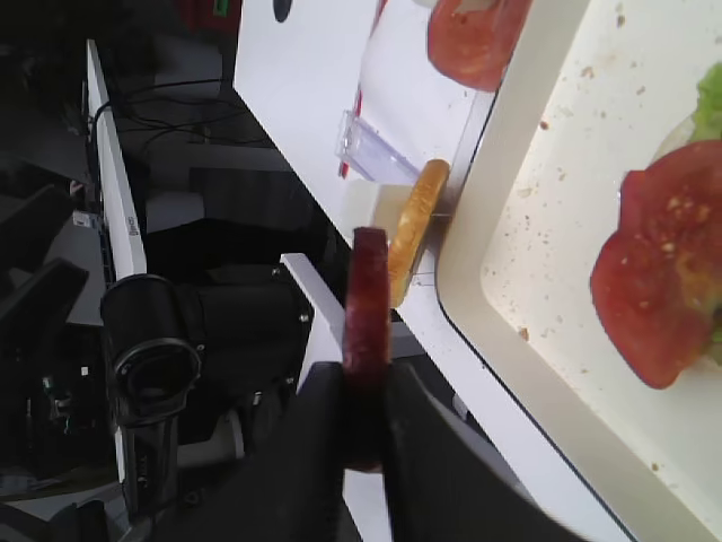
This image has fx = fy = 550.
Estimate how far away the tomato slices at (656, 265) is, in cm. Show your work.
True span ≈ 7.9 cm
Endpoints: (656, 160), (656, 388)
Apparent span = 388 − 160 = 228 px
Depth = focal length × true span / apparent span = 550 × 7.9 / 228 = 19.1 cm
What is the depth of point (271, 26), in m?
0.601
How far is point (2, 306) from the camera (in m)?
0.297
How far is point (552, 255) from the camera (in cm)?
26.4
